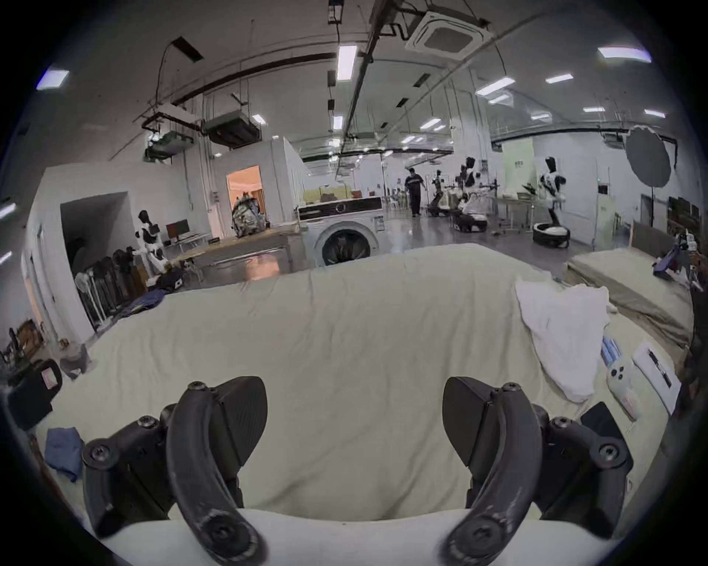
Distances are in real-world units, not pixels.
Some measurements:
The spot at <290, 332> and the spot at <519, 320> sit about 22 inches from each other.
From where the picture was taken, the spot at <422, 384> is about 12 inches away.
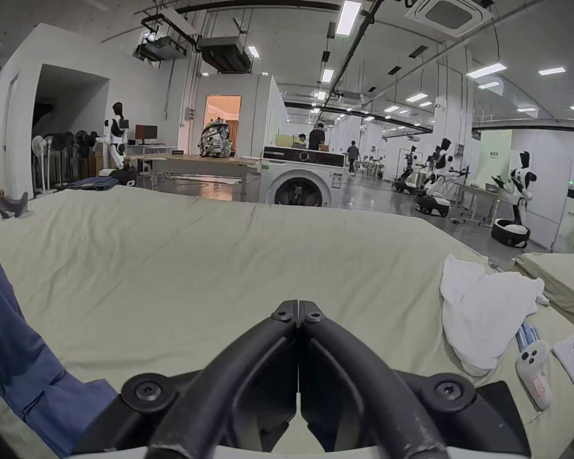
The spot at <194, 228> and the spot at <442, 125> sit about 279 inches from each other.
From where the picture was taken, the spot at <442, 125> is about 189 inches away.
